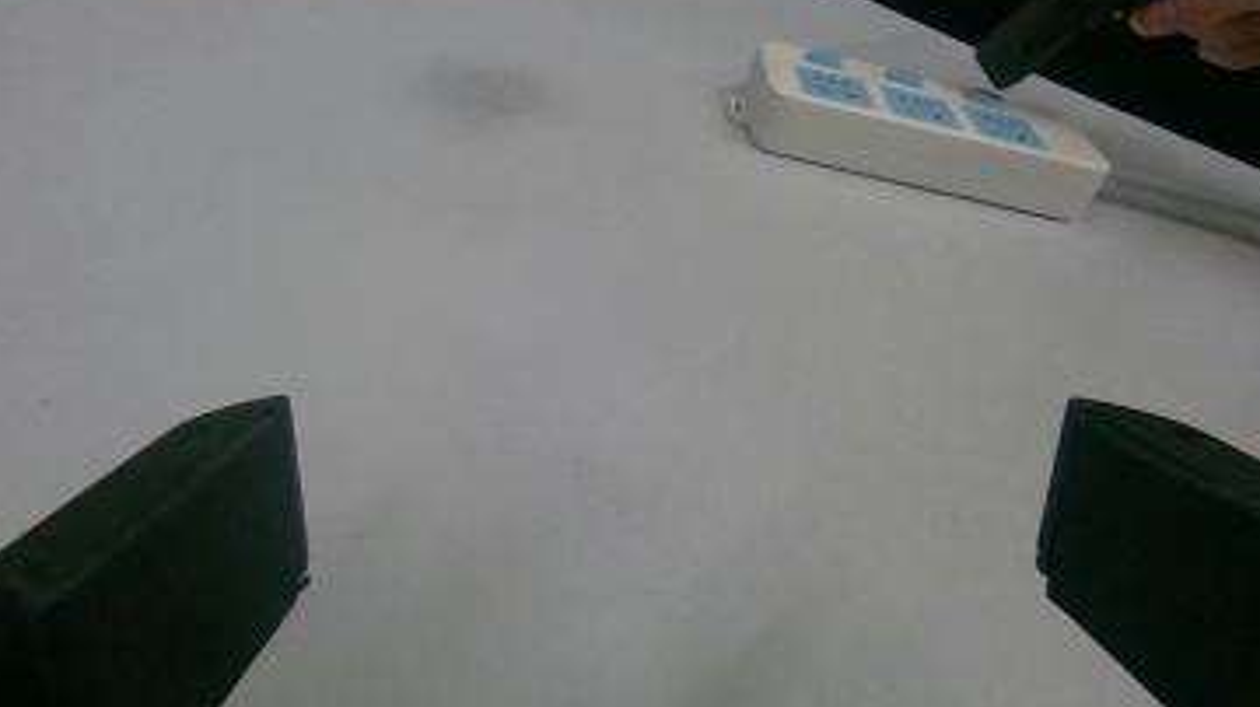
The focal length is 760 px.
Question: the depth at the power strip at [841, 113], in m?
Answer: About 0.336 metres from the camera.

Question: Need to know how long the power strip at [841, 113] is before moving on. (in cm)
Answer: It's 17.1 centimetres long.

